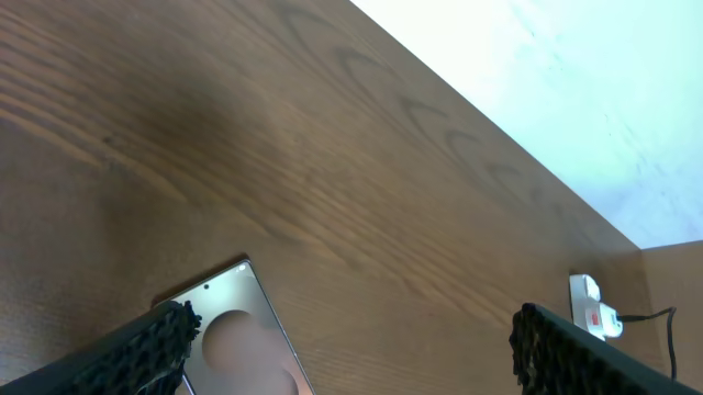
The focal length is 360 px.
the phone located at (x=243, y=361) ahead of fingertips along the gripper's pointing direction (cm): 11
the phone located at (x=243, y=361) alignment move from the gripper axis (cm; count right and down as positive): (-8, 16)
